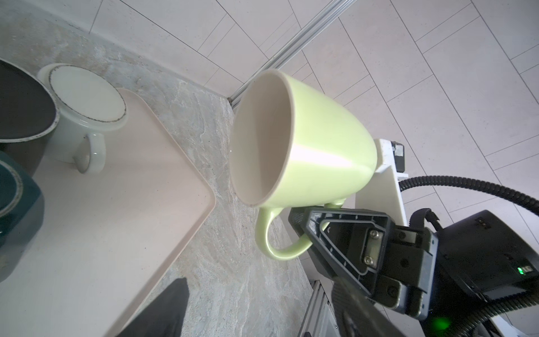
How far do I shift left or right to line up with the white mug near (x=84, y=96)?

About 0.195 m left.

How far in front of the tool tip does the white mug near (x=84, y=96) sit along the tool axis, ignoring sideways offset?

It's 0.171 m.

wrist view, how much up or down to line the jaws with the white mug near (x=84, y=96)?

Go 0.072 m up.

